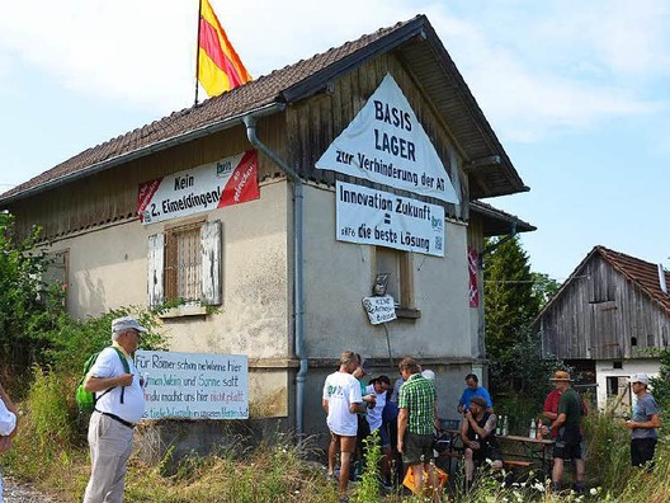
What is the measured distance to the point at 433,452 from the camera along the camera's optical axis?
8.95 meters

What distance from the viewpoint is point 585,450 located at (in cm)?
1181

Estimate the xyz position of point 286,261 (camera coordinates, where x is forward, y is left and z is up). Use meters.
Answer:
(10.22, 0.63, -0.12)

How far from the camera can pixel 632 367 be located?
2819cm

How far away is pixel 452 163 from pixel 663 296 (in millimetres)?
16001

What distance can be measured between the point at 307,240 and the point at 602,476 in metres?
5.12

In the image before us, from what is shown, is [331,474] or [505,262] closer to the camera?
[331,474]

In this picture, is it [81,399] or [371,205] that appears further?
[371,205]

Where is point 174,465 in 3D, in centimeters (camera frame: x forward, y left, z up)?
(794, 161, -214)

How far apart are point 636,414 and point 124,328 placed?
264 inches

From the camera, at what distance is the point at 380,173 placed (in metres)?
11.8

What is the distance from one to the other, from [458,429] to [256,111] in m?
5.30

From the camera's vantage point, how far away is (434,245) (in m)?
12.7

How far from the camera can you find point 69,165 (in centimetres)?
1544

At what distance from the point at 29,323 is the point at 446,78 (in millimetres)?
7453

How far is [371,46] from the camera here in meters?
11.0

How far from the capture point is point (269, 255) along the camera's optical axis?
10410 millimetres

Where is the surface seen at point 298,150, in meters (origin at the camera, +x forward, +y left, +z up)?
(10.55, 0.48, 1.34)

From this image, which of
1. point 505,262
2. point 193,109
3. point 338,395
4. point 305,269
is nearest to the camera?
point 338,395

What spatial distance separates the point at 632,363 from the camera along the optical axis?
28.2 m

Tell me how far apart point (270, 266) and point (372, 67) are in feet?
11.9

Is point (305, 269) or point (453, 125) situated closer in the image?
point (305, 269)

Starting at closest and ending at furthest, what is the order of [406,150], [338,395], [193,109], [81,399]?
[81,399] < [338,395] < [406,150] < [193,109]
